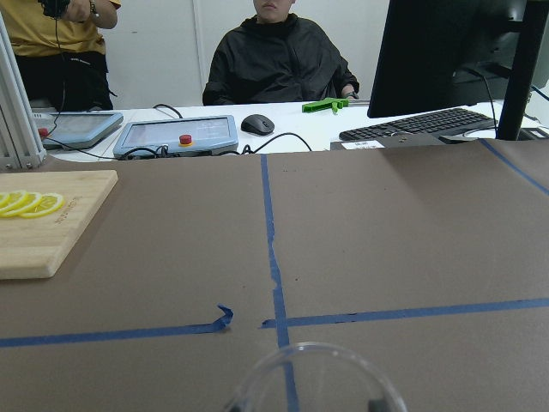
The distance of the surface at <214, 137> from the surface at <237, 308> is about 674 mm.
A string stretched from the surface at <105, 263> to the surface at <175, 260> would measure 78 mm.
Seen from the camera, the surface at <470, 360> lies at a depth of 325 mm.
The distance from the camera to the surface at <68, 33> comes out to 1518 mm.
